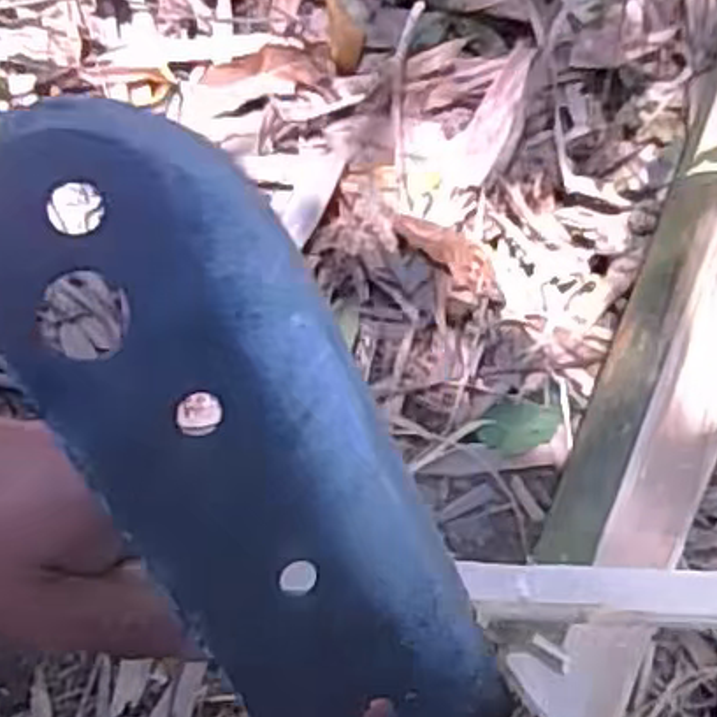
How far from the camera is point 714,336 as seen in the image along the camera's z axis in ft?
2.728

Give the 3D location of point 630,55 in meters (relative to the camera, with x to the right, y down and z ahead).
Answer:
(0.216, -0.235, 0.915)

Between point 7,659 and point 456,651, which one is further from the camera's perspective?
point 7,659

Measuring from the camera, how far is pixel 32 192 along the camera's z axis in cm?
22.3

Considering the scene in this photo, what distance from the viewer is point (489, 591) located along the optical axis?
0.979 feet

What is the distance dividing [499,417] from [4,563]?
0.588 meters

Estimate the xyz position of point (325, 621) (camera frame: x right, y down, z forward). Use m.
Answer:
(-0.009, 0.072, 0.278)

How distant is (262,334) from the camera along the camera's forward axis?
0.251 metres

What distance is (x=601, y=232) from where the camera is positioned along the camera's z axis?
85.2cm

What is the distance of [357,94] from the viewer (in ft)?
2.939

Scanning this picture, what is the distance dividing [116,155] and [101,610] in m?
0.128

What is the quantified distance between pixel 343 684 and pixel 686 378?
58.6 cm

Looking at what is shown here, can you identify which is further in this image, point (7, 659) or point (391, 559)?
point (7, 659)

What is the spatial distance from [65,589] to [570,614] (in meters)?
0.144

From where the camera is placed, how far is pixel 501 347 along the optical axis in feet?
2.737

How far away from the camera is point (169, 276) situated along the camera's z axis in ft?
0.786

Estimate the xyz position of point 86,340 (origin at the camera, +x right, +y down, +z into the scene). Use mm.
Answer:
(-61, -3, 236)

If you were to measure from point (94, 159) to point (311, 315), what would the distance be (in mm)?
60

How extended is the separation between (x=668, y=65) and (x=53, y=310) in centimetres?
80.7

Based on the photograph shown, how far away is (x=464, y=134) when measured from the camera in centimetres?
85.3
